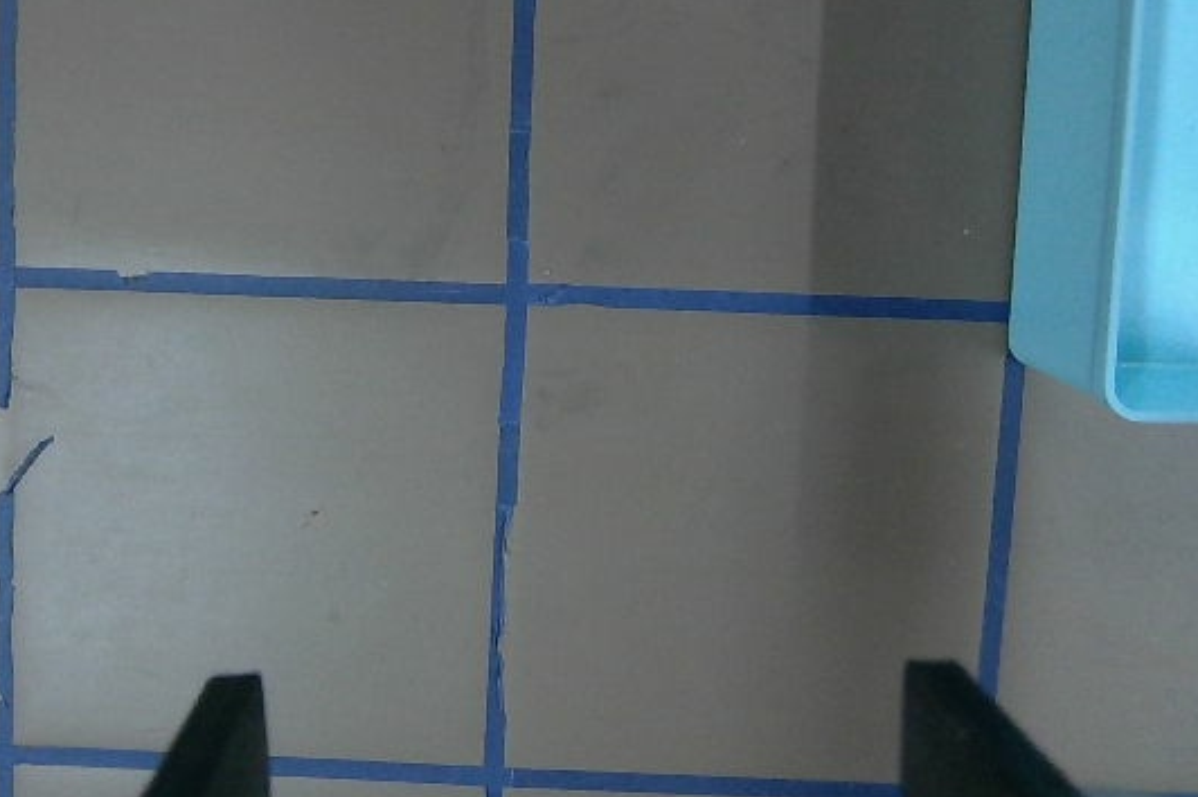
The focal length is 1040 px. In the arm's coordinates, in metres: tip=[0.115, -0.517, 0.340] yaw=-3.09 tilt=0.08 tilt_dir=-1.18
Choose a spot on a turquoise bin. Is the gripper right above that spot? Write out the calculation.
Turquoise bin: at (1113, 291)
Where the gripper would land: (546, 417)
Offset right in the image ≈ 0.215 m
Offset up in the image ≈ 0.059 m
Image right, in the arm's axes = (cos(yaw), sin(yaw)) = (cos(-3.09), sin(-3.09)) = (-0.999, -0.052)
Image up, in the arm's axes = (-sin(yaw), cos(yaw)) = (0.052, -0.999)
Move = offset right × image right + offset up × image up = 0.215 × (-0.999, -0.052) + 0.059 × (0.052, -0.999) = (-0.212, -0.070) m
New position = tip + move = (0.115, -0.517) + (-0.212, -0.070) = (-0.097, -0.587) m
Distance to move = √((-0.212)² + (-0.070)²) = 0.223 m
Lined up (within 0.02 m)? 0.223 ≥ 0.02, so no
